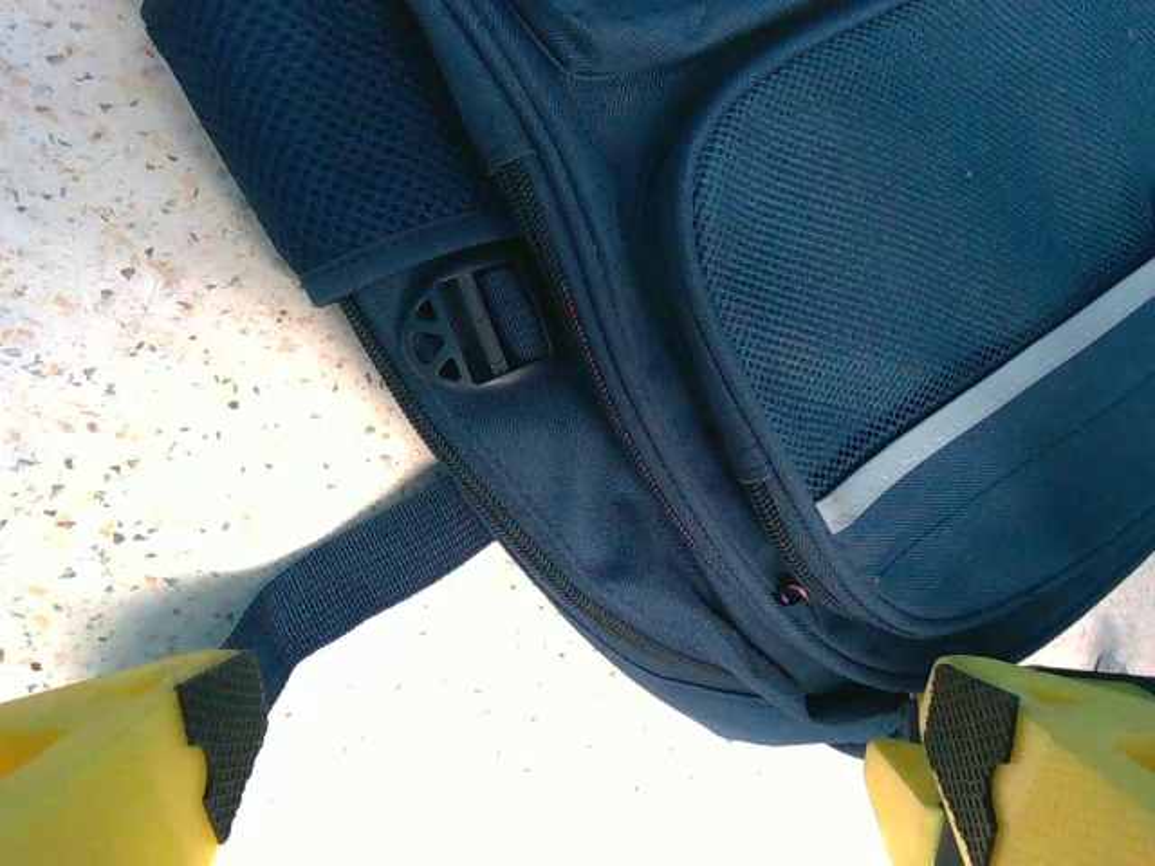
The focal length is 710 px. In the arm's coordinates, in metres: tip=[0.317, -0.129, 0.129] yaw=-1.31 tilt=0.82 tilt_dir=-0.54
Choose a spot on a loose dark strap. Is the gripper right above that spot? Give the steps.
Loose dark strap: pixel (361, 569)
Where the gripper would land: (326, 584)
Error right in the image ≈ 0.009 m
Error up in the image ≈ 0.004 m
Image right, in the arm's axes = (cos(yaw), sin(yaw)) = (cos(-1.31), sin(-1.31)) = (0.258, -0.966)
Image up, in the arm's axes = (-sin(yaw), cos(yaw)) = (0.966, 0.258)
Move = error right * image right + error up * image up = 0.009 * (0.258, -0.966) + 0.004 * (0.966, 0.258) = (0.006, -0.008) m
New position = tip + move = (0.317, -0.129) + (0.006, -0.008) = (0.323, -0.137) m
Length of the move = sqrt(0.006^2 + (-0.008)^2) = 0.010 m
Lined up (within 0.02 m)? 0.010 < 0.02, so yes
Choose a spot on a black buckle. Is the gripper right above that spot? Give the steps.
Black buckle: pixel (466, 331)
Where the gripper would land: (326, 584)
Error right in the image ≈ 0.014 m
Error up in the image ≈ 0.060 m
Image right, in the arm's axes = (cos(yaw), sin(yaw)) = (cos(-1.31), sin(-1.31)) = (0.258, -0.966)
Image up, in the arm's axes = (-sin(yaw), cos(yaw)) = (0.966, 0.258)
Move = error right * image right + error up * image up = 0.014 * (0.258, -0.966) + 0.060 * (0.966, 0.258) = (0.062, 0.002) m
New position = tip + move = (0.317, -0.129) + (0.062, 0.002) = (0.379, -0.127) m
Length of the move = sqrt(0.062^2 + 0.002^2) = 0.062 m
Lined up (within 0.02 m)? 0.062 >= 0.02, so no
